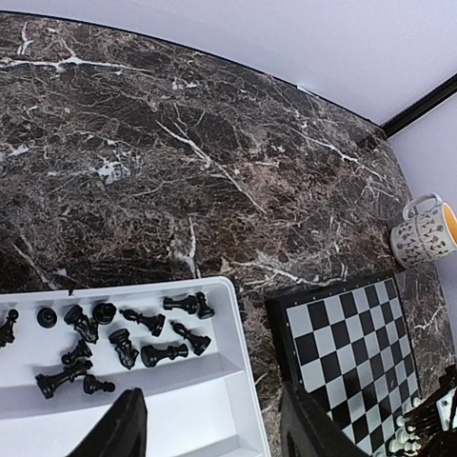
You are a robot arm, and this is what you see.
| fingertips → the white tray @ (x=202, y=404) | 19.5 centimeters |
